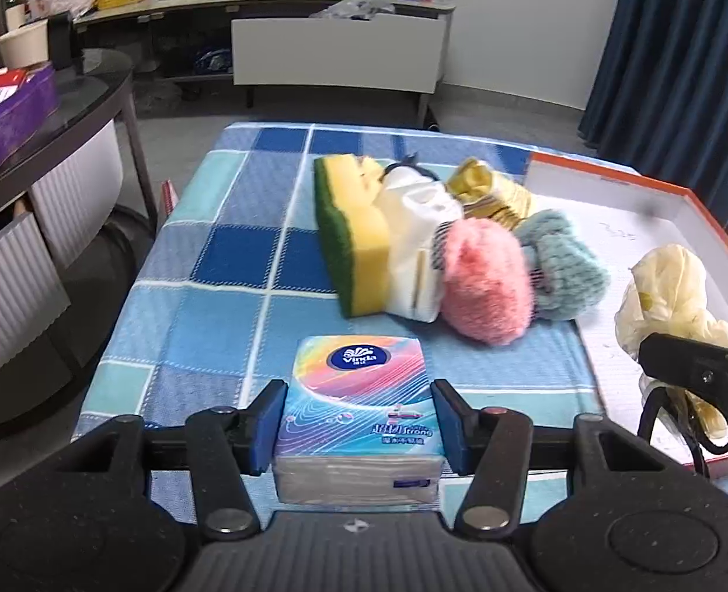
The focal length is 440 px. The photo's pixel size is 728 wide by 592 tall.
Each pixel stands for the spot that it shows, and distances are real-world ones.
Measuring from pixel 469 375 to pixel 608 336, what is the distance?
0.416ft

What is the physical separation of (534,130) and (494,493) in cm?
178.7

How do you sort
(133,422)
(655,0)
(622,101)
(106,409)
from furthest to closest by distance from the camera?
(622,101)
(655,0)
(106,409)
(133,422)

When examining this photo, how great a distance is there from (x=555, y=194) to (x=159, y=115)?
58.26 inches

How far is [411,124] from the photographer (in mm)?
1421

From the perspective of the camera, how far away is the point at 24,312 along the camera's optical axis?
0.398 meters

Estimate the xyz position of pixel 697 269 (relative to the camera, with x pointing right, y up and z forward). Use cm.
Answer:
(14.3, 1.1, 14.6)

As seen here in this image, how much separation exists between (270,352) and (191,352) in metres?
0.053

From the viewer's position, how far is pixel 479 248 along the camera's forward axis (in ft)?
0.815

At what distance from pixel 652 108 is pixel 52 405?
1.770m

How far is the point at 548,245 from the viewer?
280mm

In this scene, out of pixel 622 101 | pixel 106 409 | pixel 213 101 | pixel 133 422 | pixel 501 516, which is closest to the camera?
pixel 501 516

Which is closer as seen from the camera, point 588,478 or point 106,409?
point 588,478

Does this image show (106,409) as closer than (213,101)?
Yes

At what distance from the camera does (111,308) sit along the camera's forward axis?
764mm

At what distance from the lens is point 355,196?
11.15 inches

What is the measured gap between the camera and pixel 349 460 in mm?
117

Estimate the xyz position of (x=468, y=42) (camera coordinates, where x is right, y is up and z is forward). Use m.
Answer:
(0.419, 1.007, 1.494)

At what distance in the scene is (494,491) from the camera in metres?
0.067

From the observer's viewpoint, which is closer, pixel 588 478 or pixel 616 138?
pixel 588 478

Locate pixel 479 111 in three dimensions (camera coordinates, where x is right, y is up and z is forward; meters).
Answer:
(0.474, 0.753, 1.630)

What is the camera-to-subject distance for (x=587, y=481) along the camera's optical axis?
0.217 ft

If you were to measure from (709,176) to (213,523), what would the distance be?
53.85 inches
